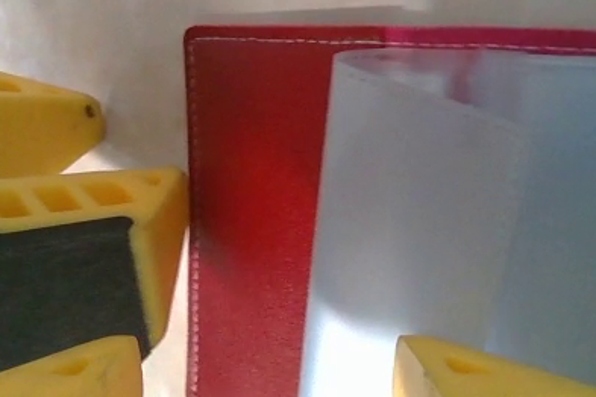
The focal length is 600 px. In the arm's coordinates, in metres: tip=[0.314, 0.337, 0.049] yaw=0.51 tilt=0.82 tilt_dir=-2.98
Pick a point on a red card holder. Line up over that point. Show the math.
Red card holder: pixel (258, 79)
Where the gripper would land: (360, 312)
Gap right in the image ≈ -0.034 m
Gap up in the image ≈ 0.040 m
Image right, in the arm's axes = (cos(yaw), sin(yaw)) = (cos(0.51), sin(0.51)) = (0.873, 0.488)
Image up, in the arm's axes = (-sin(yaw), cos(yaw)) = (-0.488, 0.873)
Move = gap right · image right + gap up · image up = -0.034 · (0.873, 0.488) + 0.040 · (-0.488, 0.873) = (-0.049, 0.018) m
Target = tip + move = (0.314, 0.337) + (-0.049, 0.018) = (0.265, 0.355) m
Length of the move = √((-0.049)² + 0.018²) = 0.052 m
Lined up to begin with (within 0.02 m)? 0.052 ≥ 0.02, so no
